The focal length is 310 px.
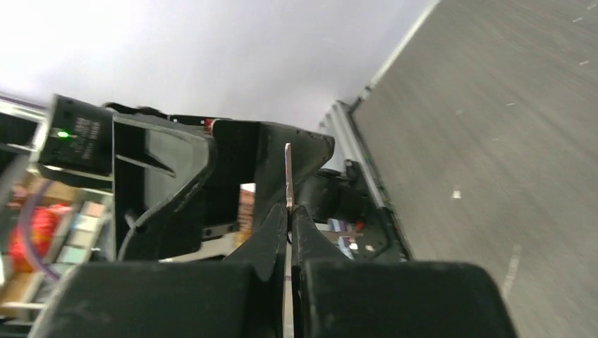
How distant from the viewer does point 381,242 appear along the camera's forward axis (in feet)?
1.58

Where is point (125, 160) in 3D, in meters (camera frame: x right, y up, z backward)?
(-0.095, 0.007, -0.169)

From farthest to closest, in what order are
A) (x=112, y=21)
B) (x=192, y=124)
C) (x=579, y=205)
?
(x=112, y=21), (x=579, y=205), (x=192, y=124)

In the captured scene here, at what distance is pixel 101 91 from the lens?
67.6 cm

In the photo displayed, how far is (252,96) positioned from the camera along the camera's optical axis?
28.80 inches

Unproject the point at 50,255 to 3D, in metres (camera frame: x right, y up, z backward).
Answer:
(-2.536, -0.862, -3.123)

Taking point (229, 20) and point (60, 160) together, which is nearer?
point (60, 160)

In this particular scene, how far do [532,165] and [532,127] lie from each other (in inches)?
1.72

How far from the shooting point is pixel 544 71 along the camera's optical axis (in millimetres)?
337

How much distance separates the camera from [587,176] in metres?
0.28

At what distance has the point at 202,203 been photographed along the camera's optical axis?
0.719 ft

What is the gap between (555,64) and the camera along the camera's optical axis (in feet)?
1.08

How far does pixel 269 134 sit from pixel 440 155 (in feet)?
1.02

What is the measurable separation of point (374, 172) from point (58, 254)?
12.636 ft

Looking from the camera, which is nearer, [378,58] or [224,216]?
[224,216]

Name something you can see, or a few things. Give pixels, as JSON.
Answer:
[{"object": "key", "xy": [288, 172]}]

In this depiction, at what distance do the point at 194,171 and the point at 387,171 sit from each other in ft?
1.43

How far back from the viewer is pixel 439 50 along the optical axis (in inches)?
19.12
